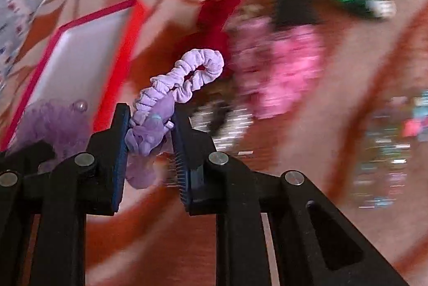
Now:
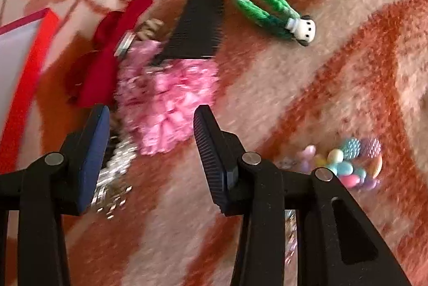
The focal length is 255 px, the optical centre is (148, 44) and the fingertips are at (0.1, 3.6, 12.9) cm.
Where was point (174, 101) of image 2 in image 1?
[291, 66]
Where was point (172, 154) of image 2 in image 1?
[289, 114]
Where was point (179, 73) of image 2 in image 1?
[294, 42]
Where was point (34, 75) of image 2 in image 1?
[126, 59]
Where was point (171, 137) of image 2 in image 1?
[287, 98]
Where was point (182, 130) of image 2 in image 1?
[297, 92]
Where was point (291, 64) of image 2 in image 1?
[374, 37]
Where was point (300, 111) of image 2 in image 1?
[385, 72]
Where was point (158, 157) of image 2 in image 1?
[275, 118]
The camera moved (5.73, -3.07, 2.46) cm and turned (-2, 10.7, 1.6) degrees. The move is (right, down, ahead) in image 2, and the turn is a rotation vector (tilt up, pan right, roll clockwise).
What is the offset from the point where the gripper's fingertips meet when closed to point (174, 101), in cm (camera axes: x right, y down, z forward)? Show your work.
In image 1: (291, 66)
Lens distortion: too large to triangulate
Estimated depth ≈ 16.2 cm
Right of the camera = (x - centre x) × depth / focal length = (174 - 148) × 16.2 / 255 = 1.7 cm
Down from the camera = (y - centre y) × depth / focal length = (101 - 44) × 16.2 / 255 = 3.6 cm
Offset = (right, down, depth) - fingertips = (1.7, 3.6, 16.2) - (0.1, 3.6, 12.9) = (1.6, 0.0, 3.3) cm
Would the fingertips close on that exact spot? no
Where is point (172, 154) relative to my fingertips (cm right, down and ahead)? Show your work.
In image 1: (289, 114)
Lens distortion: too large to triangulate
Estimated depth ≈ 17.1 cm
Right of the camera ≈ 1.8 cm
Down from the camera ≈ 7.9 cm
Offset = (right, down, depth) - fingertips = (1.8, 7.9, 17.1) - (0.1, 3.6, 12.9) = (1.7, 4.3, 4.2) cm
Would the fingertips close on that exact spot? no
